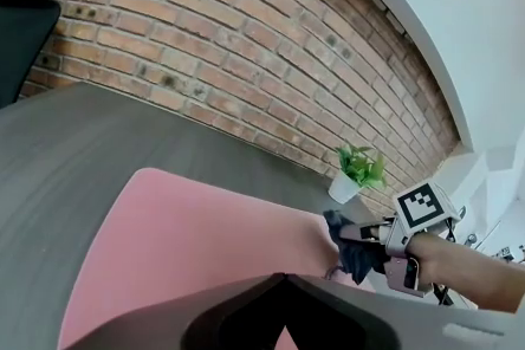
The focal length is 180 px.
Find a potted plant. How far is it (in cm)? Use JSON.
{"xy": [358, 170], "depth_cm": 57.9}
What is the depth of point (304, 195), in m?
0.50
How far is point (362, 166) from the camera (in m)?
0.58
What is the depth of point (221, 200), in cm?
30.0
